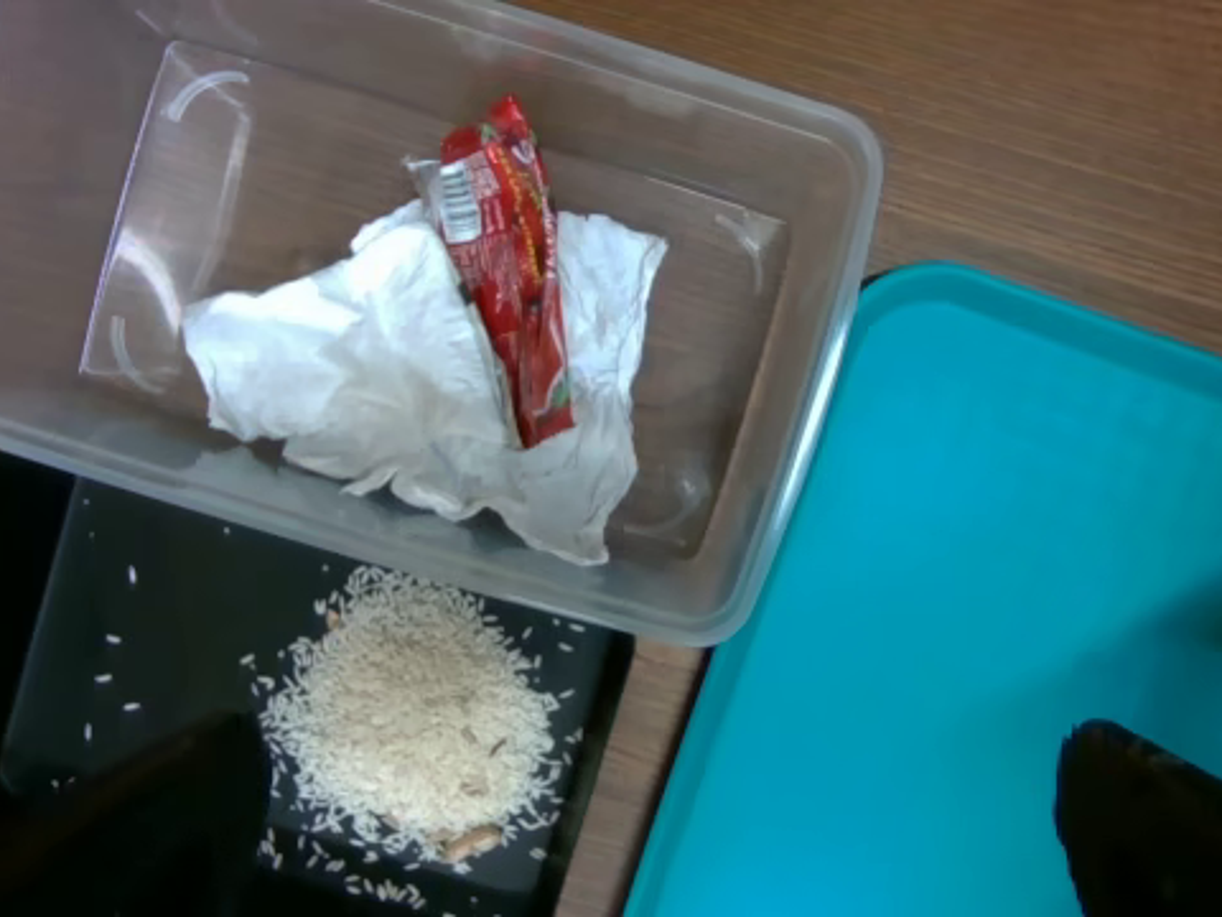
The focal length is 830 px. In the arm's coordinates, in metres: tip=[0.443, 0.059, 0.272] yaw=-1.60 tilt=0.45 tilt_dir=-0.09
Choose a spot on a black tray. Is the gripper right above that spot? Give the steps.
Black tray: at (95, 564)
Where the gripper would land: (645, 529)
Gap right in the picture ≈ -0.246 m
Gap up in the picture ≈ -0.018 m
Picture right, in the arm's axes = (cos(yaw), sin(yaw)) = (cos(-1.60), sin(-1.60)) = (-0.029, -1.000)
Picture up, in the arm's axes = (-sin(yaw), cos(yaw)) = (1.000, -0.029)
Move = gap right * picture right + gap up * picture up = -0.246 * (-0.029, -1.000) + (-0.018) * (1.000, -0.029) = (-0.011, 0.247) m
New position = tip + move = (0.443, 0.059) + (-0.011, 0.247) = (0.432, 0.306) m
Length of the move = sqrt((-0.011)^2 + 0.247^2) = 0.247 m
Lined up (within 0.02 m)? 0.247 >= 0.02, so no
